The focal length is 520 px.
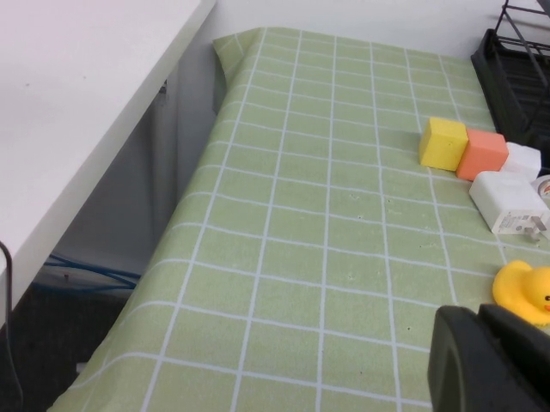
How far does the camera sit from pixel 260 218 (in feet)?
1.423

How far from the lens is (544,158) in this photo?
0.528 m

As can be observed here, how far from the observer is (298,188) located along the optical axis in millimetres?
475

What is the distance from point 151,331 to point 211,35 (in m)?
0.602

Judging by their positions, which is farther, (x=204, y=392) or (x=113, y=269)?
(x=113, y=269)

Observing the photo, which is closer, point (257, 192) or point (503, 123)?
point (257, 192)

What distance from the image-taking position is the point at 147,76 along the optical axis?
20.73 inches

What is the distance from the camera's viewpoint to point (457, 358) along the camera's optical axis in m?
0.090

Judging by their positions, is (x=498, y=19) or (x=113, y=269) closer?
(x=498, y=19)

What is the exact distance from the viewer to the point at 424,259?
1.376 ft

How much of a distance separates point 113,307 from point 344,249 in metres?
1.001

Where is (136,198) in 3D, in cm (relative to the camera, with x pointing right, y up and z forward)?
(-26.5, 2.9, 101.6)

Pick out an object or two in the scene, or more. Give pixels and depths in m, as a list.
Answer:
- yellow duck (524, 292): 0.372 m
- white counter (69, 103): 0.467 m

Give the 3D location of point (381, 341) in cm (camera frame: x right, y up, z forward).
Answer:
(7.4, -8.6, 35.1)

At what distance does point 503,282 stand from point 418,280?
60 millimetres

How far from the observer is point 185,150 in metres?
0.959

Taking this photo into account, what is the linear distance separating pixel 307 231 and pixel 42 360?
95.5 centimetres

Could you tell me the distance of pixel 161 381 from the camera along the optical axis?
30.6 cm
